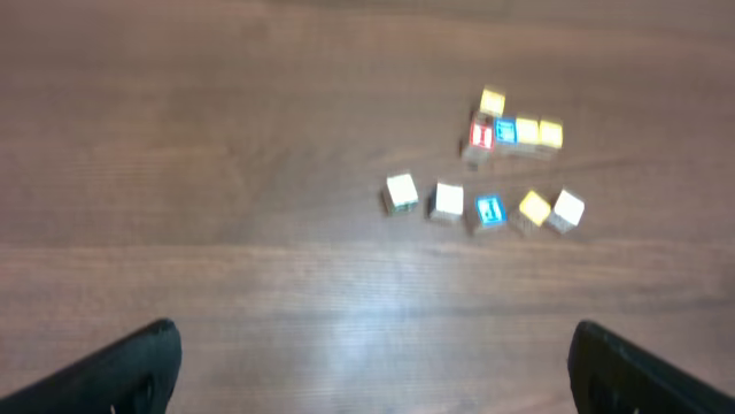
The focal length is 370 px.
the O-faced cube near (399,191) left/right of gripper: right
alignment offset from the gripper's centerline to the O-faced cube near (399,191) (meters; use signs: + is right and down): (0.033, 0.091)
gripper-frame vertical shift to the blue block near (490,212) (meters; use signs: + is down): 0.114
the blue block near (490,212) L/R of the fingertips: right
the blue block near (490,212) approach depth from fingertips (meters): 0.299
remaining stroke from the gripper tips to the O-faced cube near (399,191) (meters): 0.303
